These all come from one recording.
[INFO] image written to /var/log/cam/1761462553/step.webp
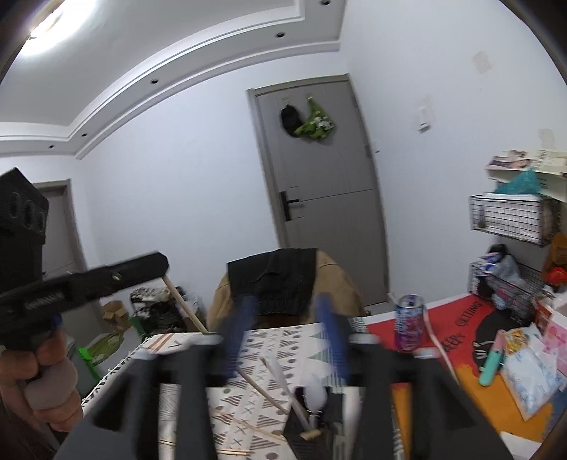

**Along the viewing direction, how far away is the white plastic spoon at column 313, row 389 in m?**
0.20 metres

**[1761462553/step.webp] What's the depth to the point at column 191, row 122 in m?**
1.60 metres

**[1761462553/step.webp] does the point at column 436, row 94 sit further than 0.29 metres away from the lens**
yes

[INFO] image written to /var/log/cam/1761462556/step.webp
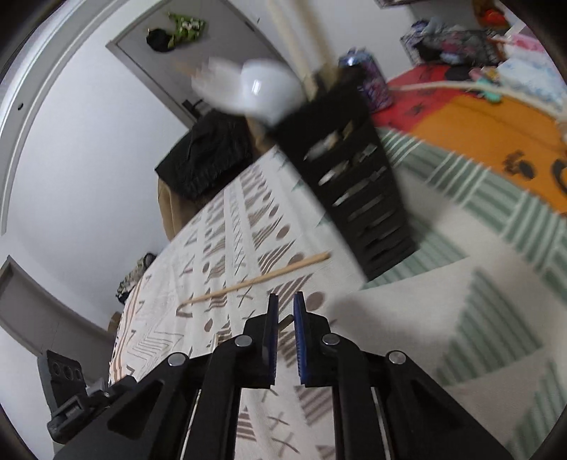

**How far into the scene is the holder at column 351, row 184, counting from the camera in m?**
0.09 metres

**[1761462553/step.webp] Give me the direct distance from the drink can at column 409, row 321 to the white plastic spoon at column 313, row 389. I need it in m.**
0.26 metres

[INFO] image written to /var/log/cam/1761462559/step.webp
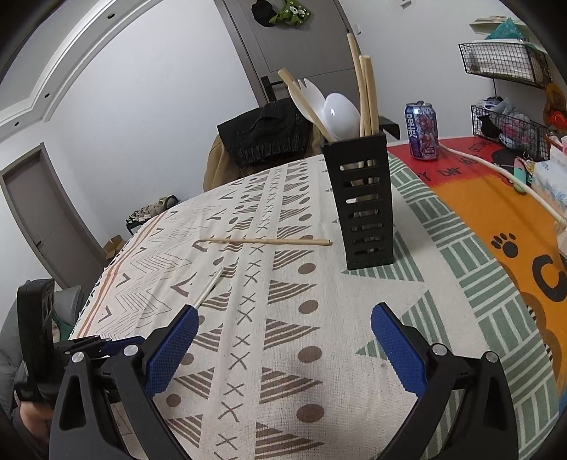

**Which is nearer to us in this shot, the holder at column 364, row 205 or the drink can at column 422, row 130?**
the holder

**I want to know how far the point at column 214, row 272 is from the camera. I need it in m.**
0.27 metres

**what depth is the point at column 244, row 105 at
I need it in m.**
1.41 metres

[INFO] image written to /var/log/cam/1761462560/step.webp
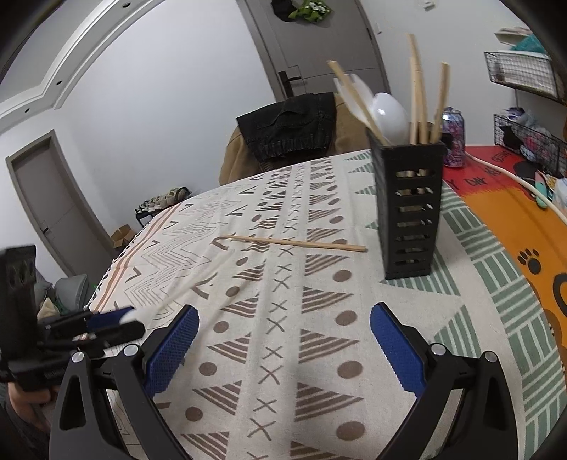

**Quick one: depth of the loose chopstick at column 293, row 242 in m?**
0.26 metres

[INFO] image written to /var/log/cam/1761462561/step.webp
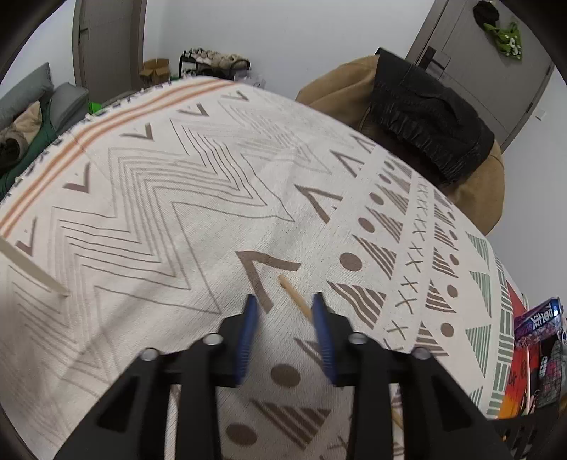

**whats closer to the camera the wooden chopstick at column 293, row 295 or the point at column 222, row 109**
the wooden chopstick at column 293, row 295

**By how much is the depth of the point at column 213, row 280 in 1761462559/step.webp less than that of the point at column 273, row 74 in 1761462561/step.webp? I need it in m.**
1.01 metres

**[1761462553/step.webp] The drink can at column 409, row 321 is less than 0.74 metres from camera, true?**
yes

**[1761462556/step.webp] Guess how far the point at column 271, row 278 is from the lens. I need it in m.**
0.20 metres

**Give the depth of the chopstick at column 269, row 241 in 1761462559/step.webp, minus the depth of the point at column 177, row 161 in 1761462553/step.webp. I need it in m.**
-1.40 metres

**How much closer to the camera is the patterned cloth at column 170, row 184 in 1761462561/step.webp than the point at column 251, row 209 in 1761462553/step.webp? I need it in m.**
1.58 metres

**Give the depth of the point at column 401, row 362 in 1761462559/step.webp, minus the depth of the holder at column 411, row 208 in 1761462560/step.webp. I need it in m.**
-0.07 metres

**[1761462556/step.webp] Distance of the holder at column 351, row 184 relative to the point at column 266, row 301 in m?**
0.13 metres

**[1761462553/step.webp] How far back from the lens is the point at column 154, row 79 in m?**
1.30 metres

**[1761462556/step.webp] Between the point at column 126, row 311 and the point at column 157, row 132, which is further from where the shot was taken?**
the point at column 157, row 132

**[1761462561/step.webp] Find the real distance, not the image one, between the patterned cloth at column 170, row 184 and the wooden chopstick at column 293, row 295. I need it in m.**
0.13 metres

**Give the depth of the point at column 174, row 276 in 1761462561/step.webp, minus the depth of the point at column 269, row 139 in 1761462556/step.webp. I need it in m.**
0.05 metres

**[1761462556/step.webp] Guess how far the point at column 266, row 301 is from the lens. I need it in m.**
0.19 metres

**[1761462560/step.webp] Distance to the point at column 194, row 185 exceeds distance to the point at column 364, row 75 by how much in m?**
0.66 metres

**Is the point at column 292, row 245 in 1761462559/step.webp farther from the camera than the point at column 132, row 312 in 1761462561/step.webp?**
yes

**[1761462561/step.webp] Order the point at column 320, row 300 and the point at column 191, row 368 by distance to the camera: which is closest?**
the point at column 191, row 368

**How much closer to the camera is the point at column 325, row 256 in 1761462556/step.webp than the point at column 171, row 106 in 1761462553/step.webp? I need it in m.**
1.39 metres

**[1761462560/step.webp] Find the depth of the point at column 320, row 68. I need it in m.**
1.19 metres

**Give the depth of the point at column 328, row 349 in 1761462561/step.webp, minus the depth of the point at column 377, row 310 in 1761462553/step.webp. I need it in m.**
-1.64 metres

